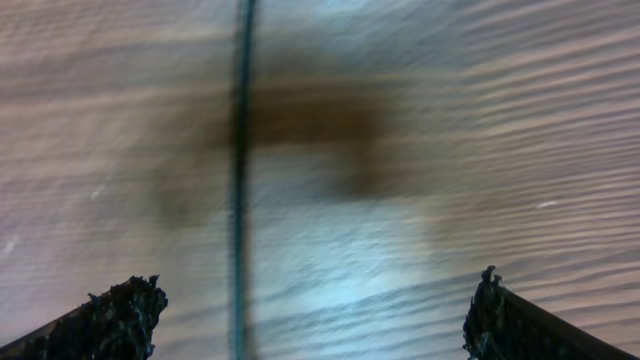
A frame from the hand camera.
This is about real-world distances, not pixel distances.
dist point 550,40 to point 359,89?
Answer:
6.0 cm
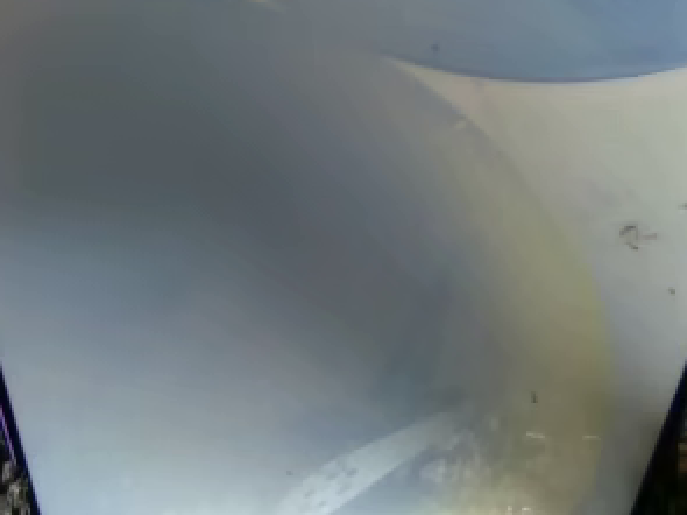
dist point 448,208 to point 87,36?
Answer:
3.3 cm
